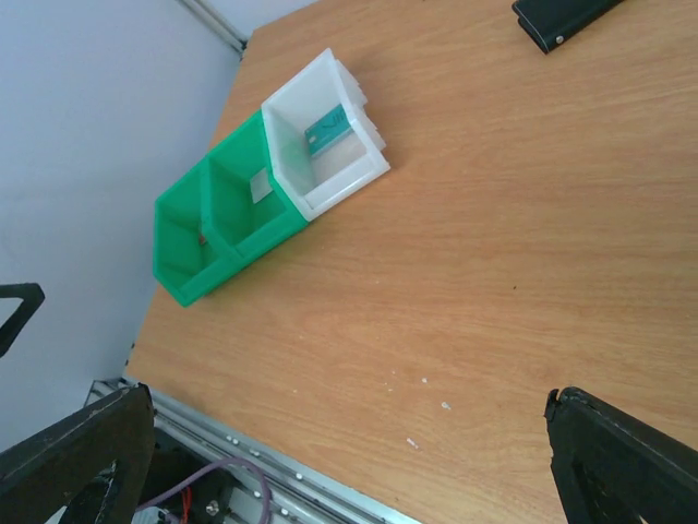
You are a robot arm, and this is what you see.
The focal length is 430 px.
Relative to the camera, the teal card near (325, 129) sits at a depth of 59.0 cm.
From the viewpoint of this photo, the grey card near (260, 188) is 64.3 cm away.
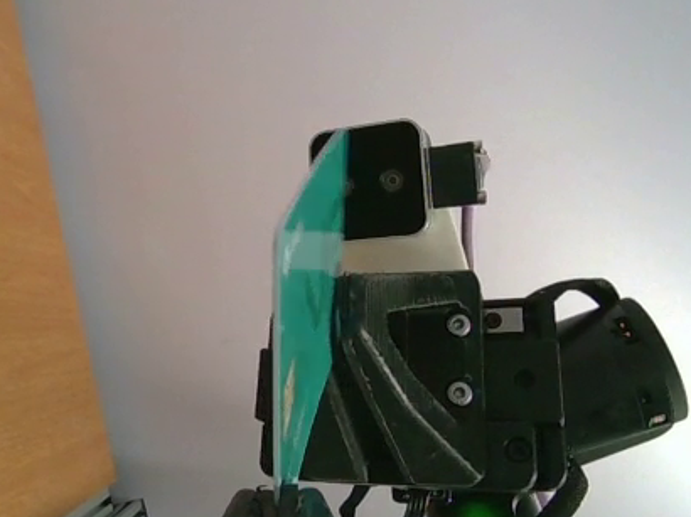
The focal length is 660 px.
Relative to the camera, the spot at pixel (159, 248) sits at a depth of 78.9 cm.
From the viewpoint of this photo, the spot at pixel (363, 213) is 24.4 cm away.
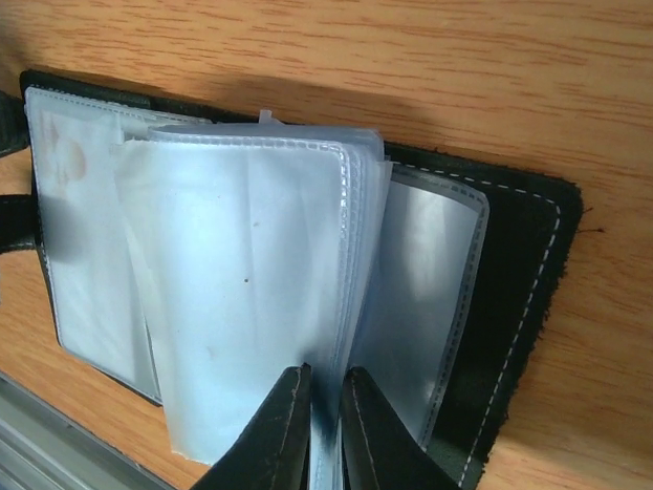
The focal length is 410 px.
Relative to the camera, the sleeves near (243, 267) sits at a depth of 9.0 cm.
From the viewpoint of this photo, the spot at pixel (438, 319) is 8.7 cm away.
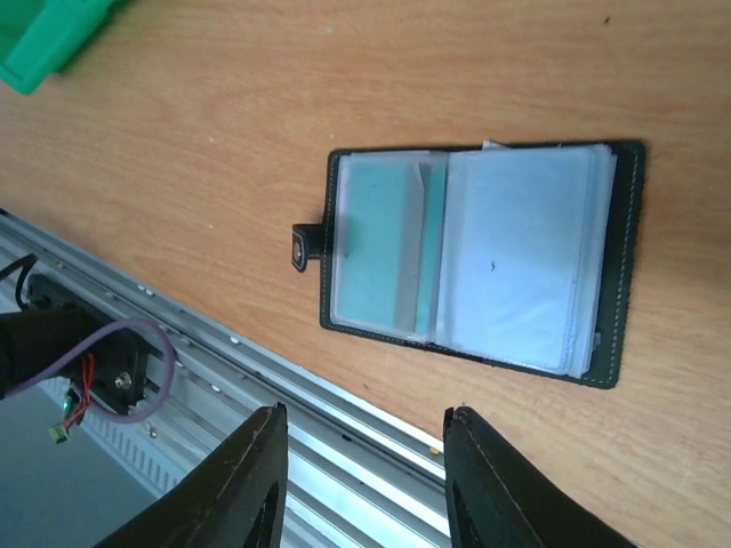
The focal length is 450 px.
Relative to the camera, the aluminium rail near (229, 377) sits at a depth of 32.4 cm.
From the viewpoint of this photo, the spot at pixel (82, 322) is 39.2 cm away.
